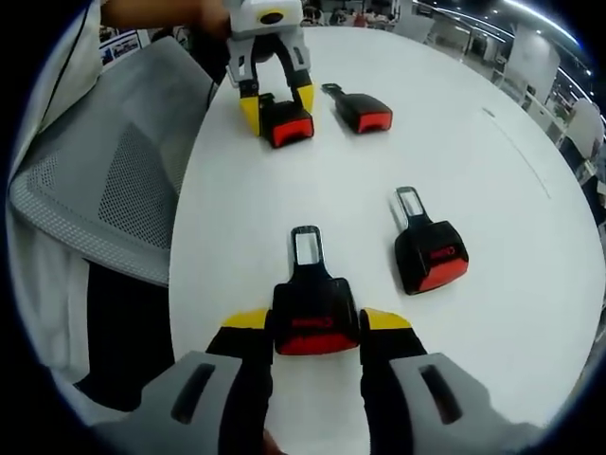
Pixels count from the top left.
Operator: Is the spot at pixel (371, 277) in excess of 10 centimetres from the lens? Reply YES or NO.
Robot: YES
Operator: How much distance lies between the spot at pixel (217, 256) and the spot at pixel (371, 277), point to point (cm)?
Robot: I'd say 12.6 centimetres.
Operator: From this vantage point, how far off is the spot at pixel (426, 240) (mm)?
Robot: I'd say 126 millimetres.
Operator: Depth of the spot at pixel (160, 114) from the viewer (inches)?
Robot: It's roughly 8.8 inches from the lens.
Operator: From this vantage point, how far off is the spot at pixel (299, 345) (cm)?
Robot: That's 10.4 centimetres.
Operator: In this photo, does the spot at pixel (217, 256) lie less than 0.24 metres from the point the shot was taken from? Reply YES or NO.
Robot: YES
